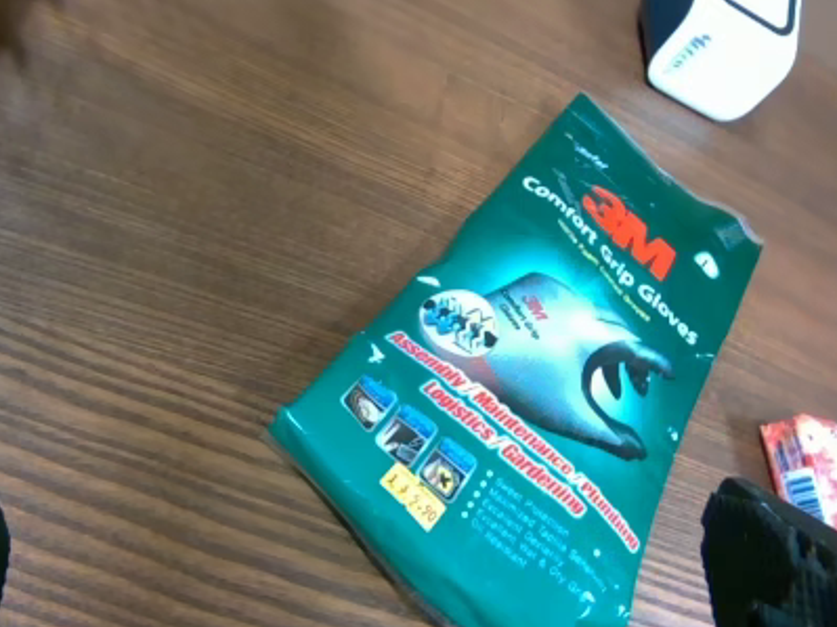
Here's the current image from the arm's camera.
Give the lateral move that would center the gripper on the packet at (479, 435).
Just about 4.2 centimetres right.
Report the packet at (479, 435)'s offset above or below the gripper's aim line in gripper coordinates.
Go 7.9 centimetres down.
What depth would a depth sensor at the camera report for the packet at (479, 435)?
Somewhere near 23.4 centimetres.
